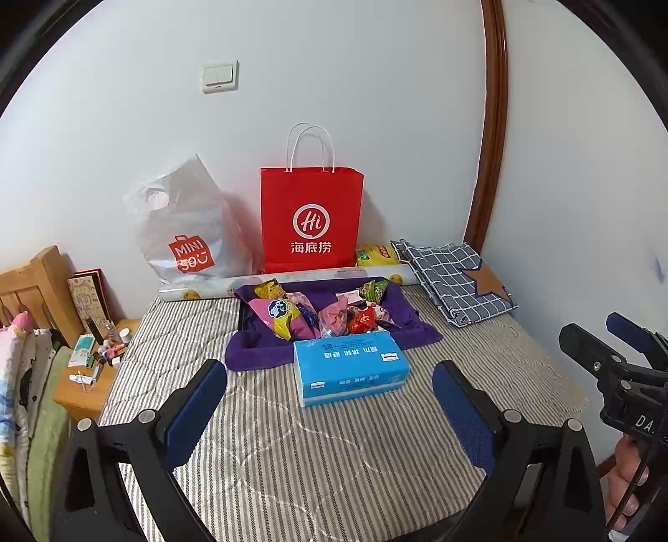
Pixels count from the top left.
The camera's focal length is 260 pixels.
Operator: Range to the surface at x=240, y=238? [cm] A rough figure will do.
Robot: I'd estimate 57 cm.
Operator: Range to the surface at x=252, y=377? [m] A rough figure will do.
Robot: It's about 0.37 m away.
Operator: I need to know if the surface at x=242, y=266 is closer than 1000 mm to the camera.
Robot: yes
